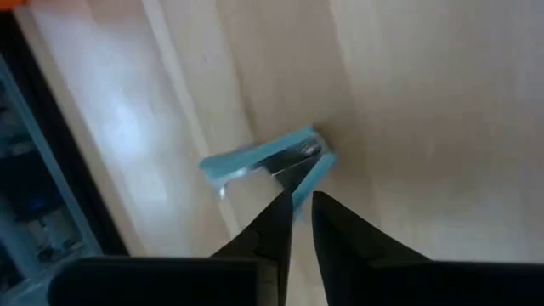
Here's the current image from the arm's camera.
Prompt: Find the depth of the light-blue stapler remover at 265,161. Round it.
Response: 12 centimetres

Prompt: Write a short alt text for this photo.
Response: A blurry wrist-camera view of black gripper fingers near a small light-blue and metal object on a pale tabletop.

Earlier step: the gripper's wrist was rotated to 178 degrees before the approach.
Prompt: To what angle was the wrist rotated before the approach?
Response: The wrist was rotated to 178 degrees.

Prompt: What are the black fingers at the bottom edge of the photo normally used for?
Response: Grasping and holding objects

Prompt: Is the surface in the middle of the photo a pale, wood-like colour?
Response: Yes, the surface is a pale, wood-like colour.

